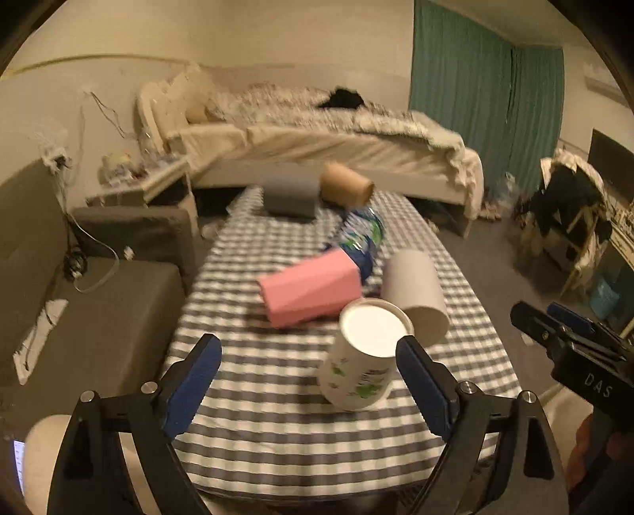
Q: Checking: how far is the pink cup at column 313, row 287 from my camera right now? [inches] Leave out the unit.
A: 9.1
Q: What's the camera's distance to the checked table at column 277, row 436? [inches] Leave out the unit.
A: 6.4
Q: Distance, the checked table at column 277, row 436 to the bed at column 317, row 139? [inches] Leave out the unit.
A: 49.8
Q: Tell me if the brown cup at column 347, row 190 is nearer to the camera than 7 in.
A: no
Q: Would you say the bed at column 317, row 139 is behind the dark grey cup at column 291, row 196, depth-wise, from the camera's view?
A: yes
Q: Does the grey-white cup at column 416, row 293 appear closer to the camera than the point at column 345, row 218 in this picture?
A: yes
